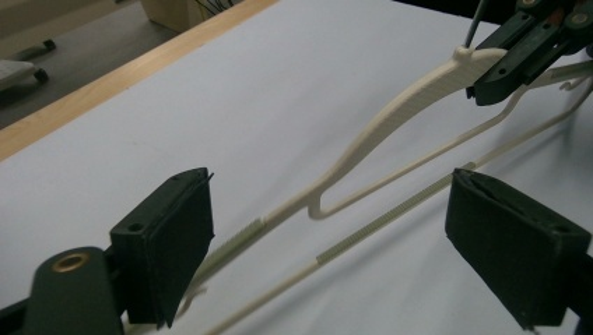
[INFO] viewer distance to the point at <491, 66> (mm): 142
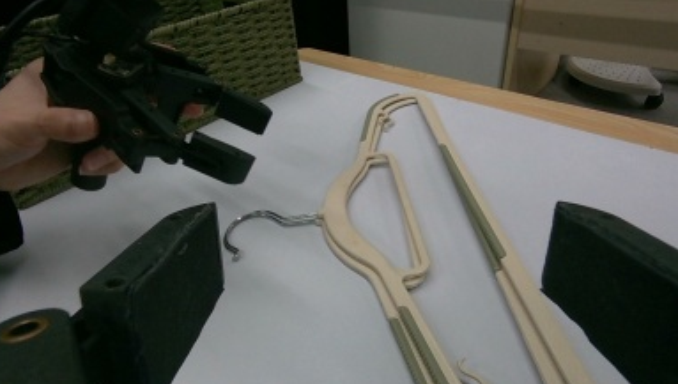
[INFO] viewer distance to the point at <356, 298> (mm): 255
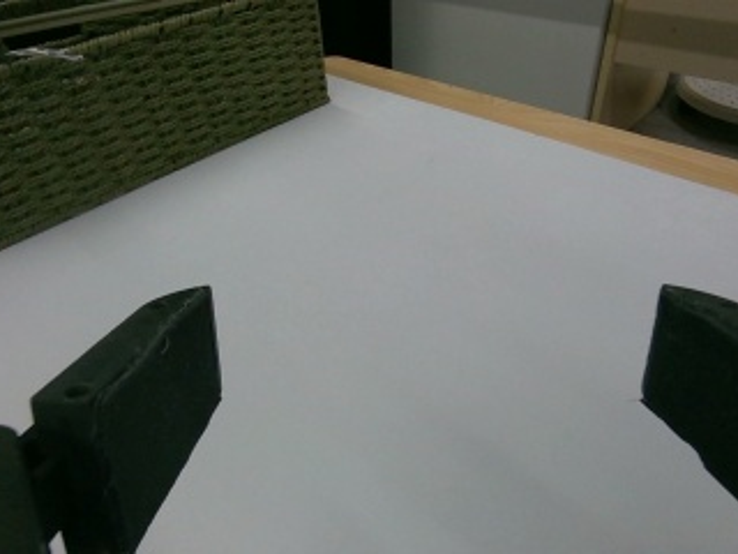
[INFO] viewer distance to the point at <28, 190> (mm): 391
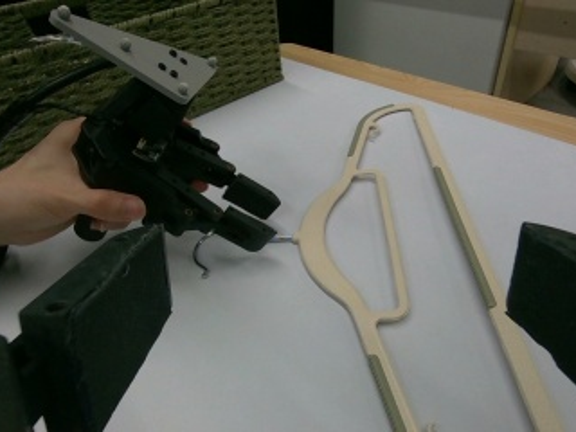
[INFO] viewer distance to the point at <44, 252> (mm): 324
